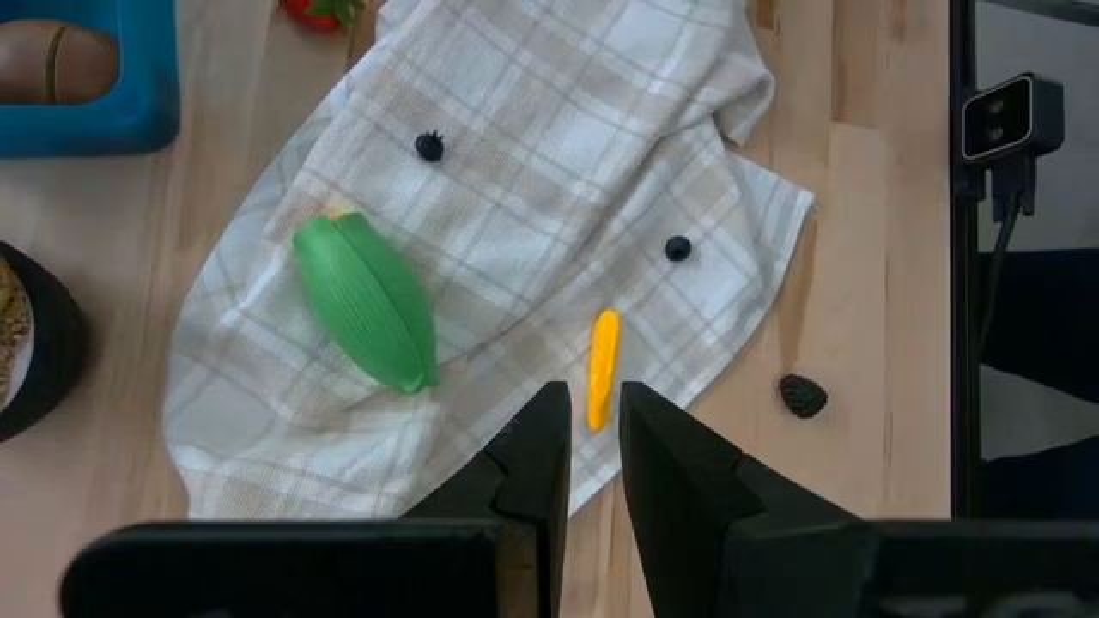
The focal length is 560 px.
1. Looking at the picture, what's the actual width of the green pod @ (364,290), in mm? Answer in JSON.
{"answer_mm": 45}
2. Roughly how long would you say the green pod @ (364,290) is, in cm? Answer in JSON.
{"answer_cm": 8.9}
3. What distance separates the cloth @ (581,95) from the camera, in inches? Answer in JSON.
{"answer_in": 12.6}
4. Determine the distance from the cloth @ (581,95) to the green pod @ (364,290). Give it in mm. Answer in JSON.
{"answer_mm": 172}
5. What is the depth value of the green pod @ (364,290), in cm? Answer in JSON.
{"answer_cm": 24.1}
